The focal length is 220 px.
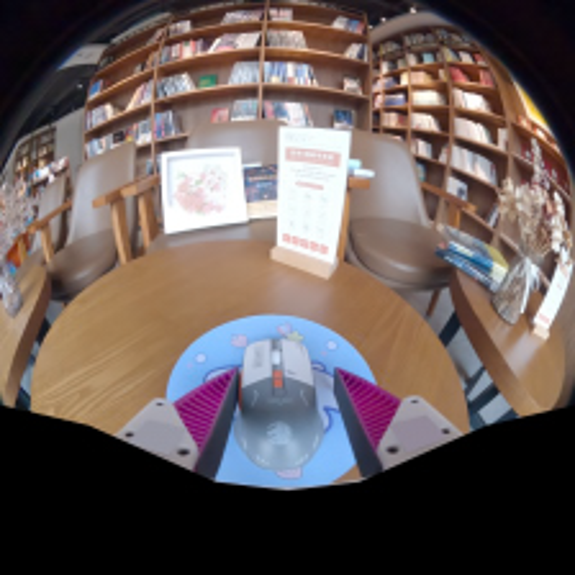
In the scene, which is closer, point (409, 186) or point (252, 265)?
point (252, 265)

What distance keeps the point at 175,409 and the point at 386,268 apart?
629 millimetres

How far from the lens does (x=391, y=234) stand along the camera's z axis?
75.2cm

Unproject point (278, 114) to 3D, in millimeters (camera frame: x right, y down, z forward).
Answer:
(-68, -1270, 1293)

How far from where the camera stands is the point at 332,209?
289 mm

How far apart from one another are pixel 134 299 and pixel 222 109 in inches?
73.73

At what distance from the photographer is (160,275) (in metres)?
0.325

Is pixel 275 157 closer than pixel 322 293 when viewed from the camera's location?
No

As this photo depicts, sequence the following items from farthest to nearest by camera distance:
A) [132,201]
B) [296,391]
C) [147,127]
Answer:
[147,127] → [132,201] → [296,391]

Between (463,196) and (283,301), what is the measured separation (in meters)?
2.396

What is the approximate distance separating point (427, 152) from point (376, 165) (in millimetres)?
1997

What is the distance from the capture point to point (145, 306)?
26.8 centimetres

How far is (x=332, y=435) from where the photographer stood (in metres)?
0.157

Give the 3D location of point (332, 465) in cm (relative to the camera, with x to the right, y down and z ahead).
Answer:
(3.6, 14.5, 13.4)

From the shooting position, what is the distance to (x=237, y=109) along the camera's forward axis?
1233mm

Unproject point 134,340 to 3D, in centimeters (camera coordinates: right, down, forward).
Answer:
(-18.6, 6.5, 22.1)

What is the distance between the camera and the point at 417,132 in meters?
1.989

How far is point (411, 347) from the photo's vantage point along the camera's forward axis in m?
0.235

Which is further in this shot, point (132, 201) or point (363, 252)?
point (132, 201)

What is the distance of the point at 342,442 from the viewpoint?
0.494 feet

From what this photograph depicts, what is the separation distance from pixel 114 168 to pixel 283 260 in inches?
38.97

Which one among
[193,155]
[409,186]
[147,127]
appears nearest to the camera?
[193,155]

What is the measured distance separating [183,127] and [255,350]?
82.07 inches
